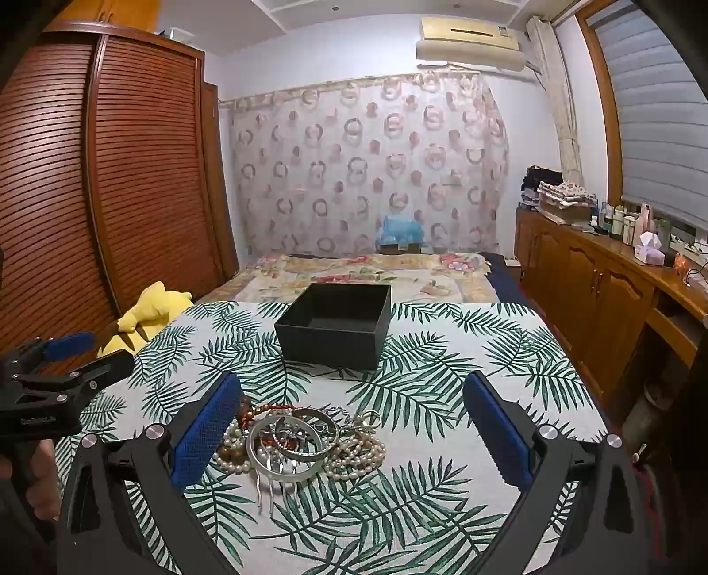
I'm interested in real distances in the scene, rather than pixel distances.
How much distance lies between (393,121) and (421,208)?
74.5cm

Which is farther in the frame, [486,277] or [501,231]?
[501,231]

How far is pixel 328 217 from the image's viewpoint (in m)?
2.188

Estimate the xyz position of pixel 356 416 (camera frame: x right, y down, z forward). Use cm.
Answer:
(0.4, 11.8, 25.5)

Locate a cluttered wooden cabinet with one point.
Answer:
(598, 274)

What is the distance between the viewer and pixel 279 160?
202.1 cm

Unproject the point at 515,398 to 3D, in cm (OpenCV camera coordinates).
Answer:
(18.0, 11.0, 24.7)

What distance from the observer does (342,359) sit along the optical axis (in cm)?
32.4

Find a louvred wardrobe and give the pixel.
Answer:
(89, 177)

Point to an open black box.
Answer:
[336, 327]

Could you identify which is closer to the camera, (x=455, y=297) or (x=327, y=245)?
(x=455, y=297)

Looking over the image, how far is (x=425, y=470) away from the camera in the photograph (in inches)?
7.69

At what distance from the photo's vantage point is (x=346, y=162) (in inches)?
77.67

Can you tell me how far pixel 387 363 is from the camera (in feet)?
1.088

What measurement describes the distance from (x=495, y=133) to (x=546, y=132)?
0.487 m

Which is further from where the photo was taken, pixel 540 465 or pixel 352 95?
pixel 352 95

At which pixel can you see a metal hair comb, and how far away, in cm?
(271,495), 18.0 cm

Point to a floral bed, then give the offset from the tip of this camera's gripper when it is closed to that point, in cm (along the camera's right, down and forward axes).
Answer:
[367,274], offset (7.6, -15.5, 124.0)

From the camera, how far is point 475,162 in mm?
1769

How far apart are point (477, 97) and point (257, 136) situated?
1851 mm

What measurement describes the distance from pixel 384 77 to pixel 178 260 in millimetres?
1951

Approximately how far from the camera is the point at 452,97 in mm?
1583
